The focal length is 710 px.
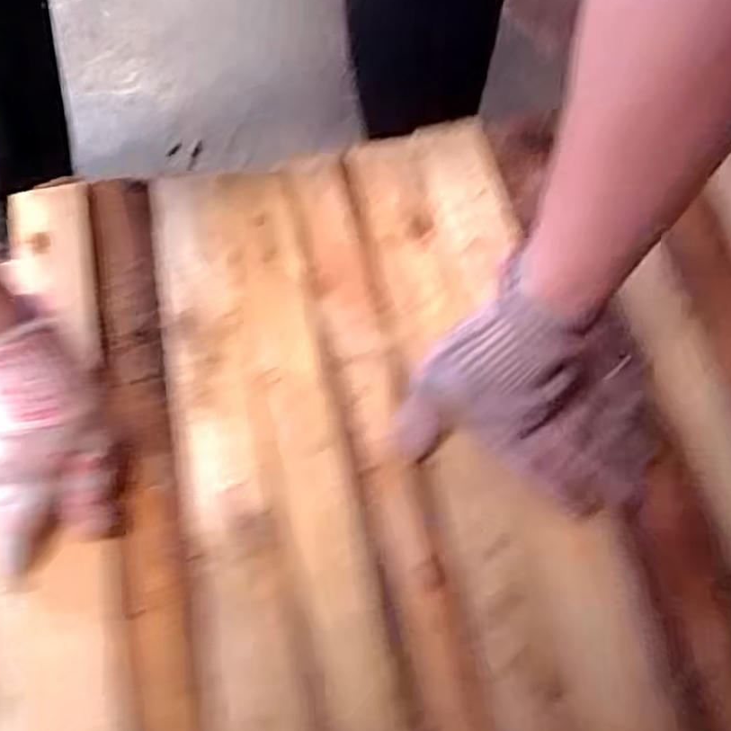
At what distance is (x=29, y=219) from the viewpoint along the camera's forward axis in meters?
0.492

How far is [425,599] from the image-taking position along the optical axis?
1.398 ft

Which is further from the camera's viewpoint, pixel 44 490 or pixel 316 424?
pixel 316 424

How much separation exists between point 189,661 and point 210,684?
0.059 ft

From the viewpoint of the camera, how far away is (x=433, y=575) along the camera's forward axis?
432 millimetres

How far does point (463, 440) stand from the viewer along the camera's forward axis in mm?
460

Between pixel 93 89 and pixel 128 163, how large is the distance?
0.139 metres

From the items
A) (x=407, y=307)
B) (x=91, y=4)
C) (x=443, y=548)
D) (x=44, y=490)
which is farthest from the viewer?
(x=91, y=4)

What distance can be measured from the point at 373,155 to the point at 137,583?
0.356 meters

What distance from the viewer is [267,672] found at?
15.68 inches

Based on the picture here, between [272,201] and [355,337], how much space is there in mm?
125

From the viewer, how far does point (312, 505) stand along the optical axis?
0.440 metres

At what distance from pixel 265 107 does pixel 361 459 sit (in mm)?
612

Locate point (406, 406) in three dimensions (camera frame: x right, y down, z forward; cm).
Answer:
(2.5, 2.7, 47.1)

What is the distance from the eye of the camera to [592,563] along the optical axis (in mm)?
444

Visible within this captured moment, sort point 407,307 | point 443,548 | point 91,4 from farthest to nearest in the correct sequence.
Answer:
point 91,4, point 407,307, point 443,548

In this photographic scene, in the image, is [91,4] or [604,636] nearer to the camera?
[604,636]

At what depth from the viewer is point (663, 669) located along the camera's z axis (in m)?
0.429

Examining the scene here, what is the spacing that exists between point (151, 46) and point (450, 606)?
2.831ft

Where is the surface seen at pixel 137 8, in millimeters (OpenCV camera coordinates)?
(-325, -505, 991)

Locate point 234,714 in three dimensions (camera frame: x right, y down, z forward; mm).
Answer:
(-74, 196, 388)

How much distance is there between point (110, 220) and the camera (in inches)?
19.84

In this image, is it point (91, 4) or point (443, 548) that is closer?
point (443, 548)
